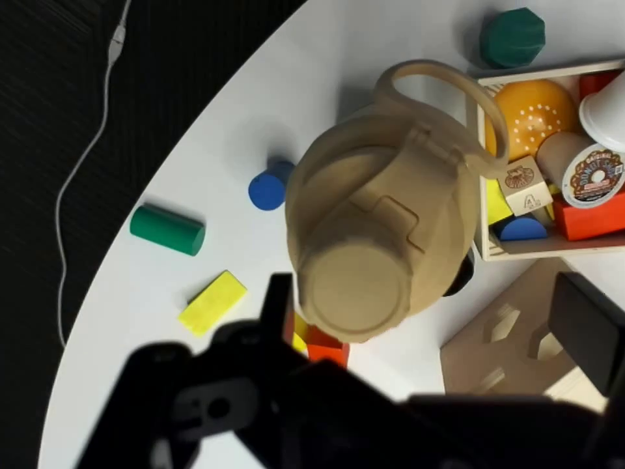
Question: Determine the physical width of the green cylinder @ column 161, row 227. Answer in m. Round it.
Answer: about 0.03 m

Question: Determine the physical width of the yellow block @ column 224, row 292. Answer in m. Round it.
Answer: about 0.03 m

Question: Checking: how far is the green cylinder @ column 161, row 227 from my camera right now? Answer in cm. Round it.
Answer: about 43 cm

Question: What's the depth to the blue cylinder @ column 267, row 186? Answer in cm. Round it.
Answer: about 36 cm

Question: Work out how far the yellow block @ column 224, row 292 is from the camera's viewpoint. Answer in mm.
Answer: about 457 mm

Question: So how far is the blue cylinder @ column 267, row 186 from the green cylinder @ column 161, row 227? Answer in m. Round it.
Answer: about 0.13 m

